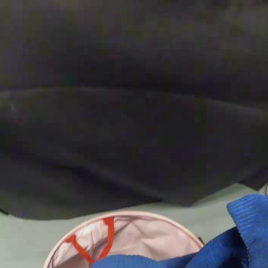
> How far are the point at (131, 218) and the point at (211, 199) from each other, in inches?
~29 in
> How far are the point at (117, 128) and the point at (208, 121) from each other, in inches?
~9 in
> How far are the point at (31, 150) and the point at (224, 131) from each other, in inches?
~20 in
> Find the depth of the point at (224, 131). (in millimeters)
Maybe 651 mm.
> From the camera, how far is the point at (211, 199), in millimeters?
About 1111 mm from the camera.
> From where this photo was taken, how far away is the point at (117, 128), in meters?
0.59 m or so.
